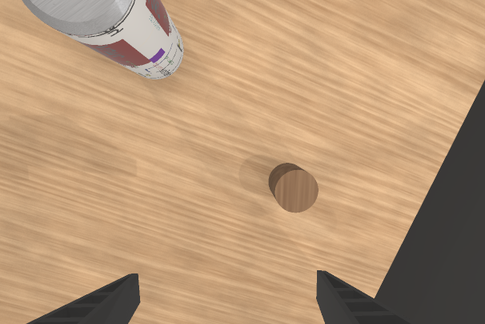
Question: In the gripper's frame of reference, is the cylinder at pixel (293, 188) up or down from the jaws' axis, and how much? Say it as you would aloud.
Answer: One inch up.

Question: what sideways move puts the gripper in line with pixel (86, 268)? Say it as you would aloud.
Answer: Six inches left.

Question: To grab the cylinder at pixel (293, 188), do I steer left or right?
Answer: Right.

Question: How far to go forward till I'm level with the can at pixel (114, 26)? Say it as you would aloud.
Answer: One inch.

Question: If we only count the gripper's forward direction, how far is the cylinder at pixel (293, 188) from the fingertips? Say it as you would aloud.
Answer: Five inches.

